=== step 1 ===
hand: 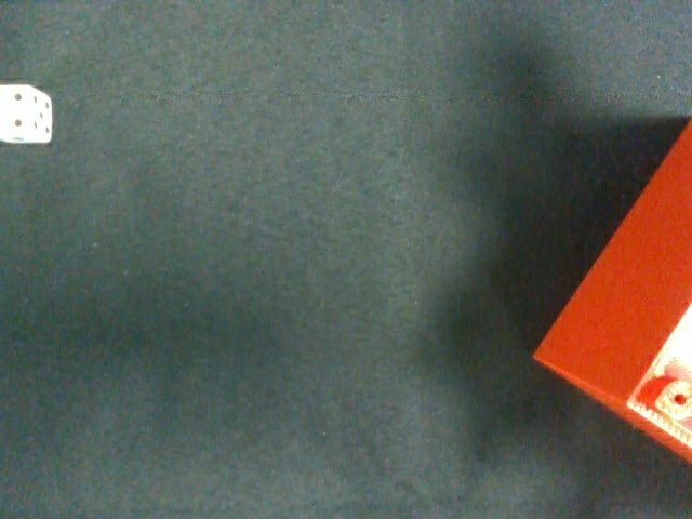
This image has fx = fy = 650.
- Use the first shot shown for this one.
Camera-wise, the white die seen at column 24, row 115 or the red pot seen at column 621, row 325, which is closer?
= red pot
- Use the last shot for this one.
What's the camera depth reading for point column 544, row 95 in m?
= 0.230
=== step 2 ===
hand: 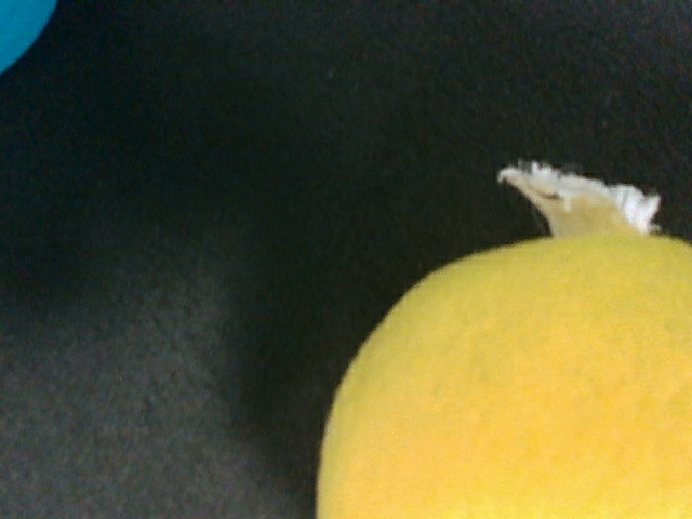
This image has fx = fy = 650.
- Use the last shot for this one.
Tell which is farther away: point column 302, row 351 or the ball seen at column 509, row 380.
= point column 302, row 351
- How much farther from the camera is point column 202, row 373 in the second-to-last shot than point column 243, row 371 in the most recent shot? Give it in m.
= 0.109
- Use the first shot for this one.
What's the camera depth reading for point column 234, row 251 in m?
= 0.232
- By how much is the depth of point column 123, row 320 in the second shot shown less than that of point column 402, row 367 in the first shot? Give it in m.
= 0.107
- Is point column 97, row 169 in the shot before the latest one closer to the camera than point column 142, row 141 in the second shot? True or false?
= False.
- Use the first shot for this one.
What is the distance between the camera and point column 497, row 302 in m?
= 0.229
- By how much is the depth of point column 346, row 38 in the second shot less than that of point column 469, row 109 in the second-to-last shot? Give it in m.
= 0.108
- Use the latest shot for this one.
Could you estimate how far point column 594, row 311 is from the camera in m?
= 0.069
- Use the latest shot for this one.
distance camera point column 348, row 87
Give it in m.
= 0.122
